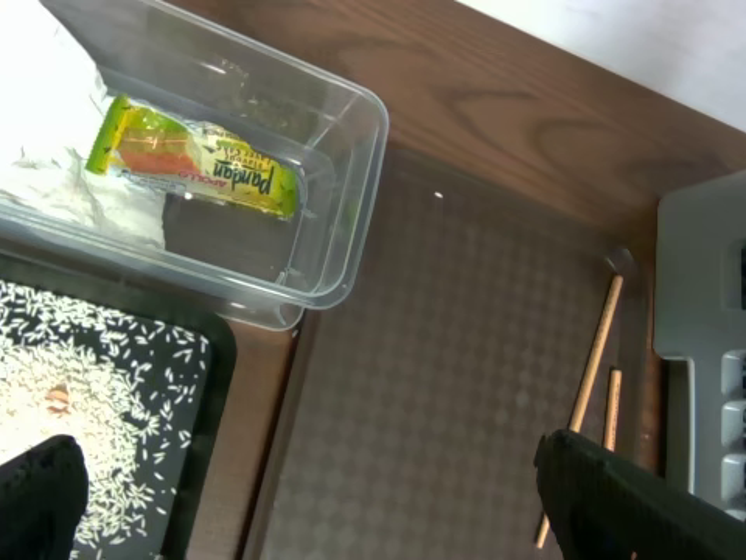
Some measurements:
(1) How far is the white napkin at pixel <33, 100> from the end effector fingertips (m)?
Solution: Close to 0.297 m.
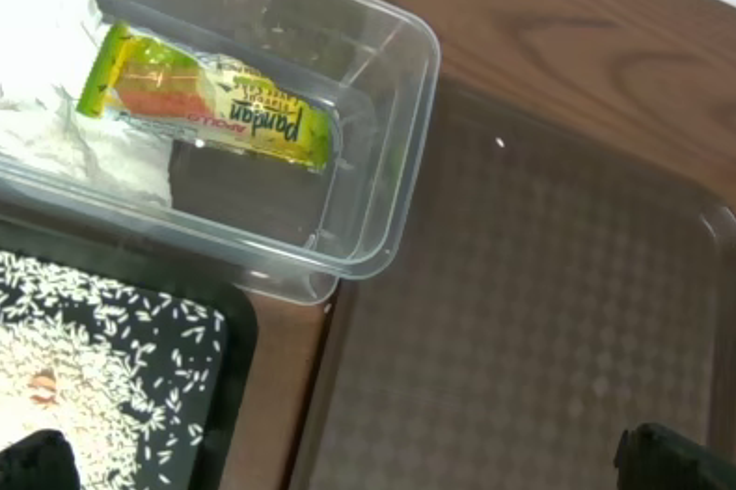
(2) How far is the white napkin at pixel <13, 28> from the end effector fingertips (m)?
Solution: Close to 0.297 m.
